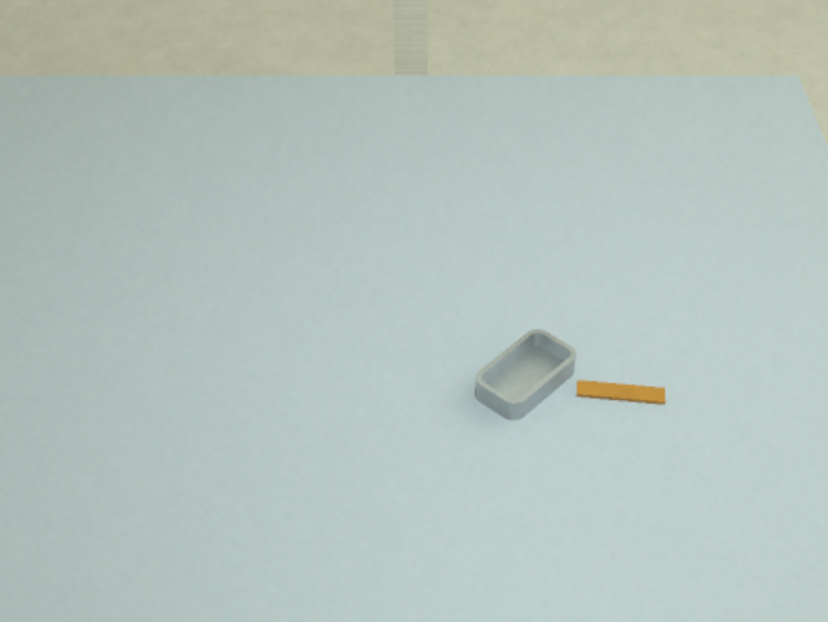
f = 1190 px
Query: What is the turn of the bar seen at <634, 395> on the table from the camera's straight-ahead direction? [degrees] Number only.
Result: 82
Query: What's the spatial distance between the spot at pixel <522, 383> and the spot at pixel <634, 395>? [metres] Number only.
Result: 0.095
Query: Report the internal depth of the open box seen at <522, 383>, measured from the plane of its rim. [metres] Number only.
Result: 0.016
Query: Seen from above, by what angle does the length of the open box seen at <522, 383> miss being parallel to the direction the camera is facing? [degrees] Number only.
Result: 43
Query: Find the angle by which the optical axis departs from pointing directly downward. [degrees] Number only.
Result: 48
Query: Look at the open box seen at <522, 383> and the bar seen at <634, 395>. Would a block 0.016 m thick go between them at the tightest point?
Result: No
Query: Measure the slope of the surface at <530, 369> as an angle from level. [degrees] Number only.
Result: 0
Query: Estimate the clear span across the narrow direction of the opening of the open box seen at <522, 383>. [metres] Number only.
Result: 0.041
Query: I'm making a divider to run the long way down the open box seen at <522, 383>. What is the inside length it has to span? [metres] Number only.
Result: 0.079
